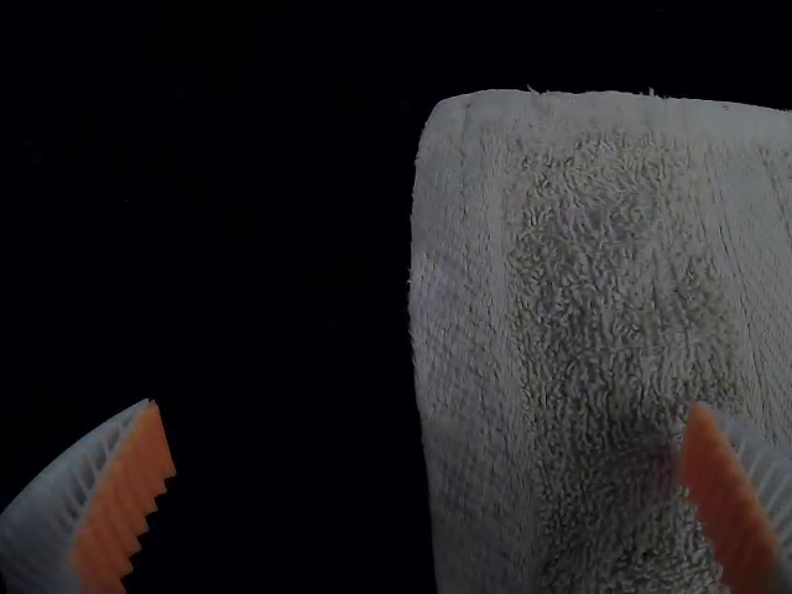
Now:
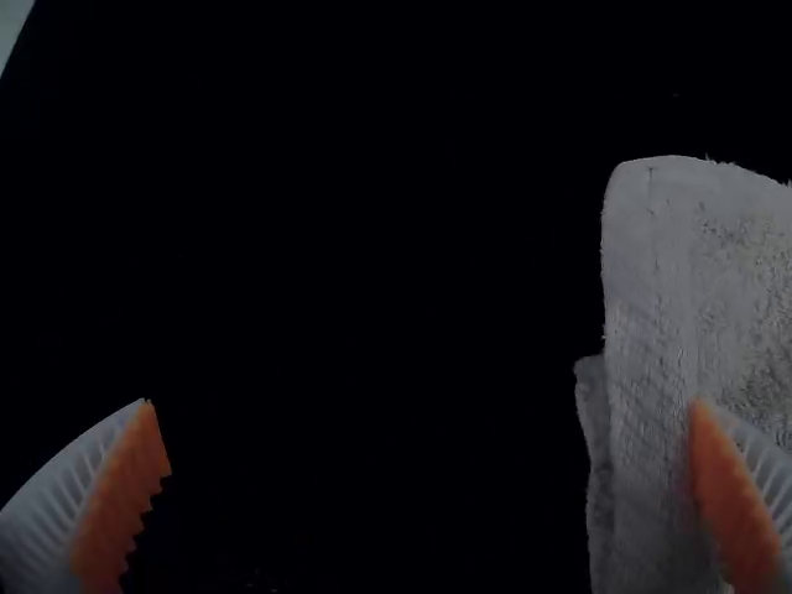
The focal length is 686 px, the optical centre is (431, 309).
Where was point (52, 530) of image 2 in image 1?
on the gripper
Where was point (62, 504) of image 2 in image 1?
on the gripper
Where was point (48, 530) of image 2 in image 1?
on the gripper
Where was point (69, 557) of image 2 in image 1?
on the gripper
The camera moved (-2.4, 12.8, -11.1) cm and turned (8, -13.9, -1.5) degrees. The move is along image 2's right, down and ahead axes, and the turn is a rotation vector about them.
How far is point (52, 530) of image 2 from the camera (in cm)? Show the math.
In image 1: it moves with the camera, so can't triangulate
Depth ≈ 8.6 cm
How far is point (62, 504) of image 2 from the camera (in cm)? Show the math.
In image 1: it moves with the camera, so can't triangulate
Depth ≈ 9.1 cm
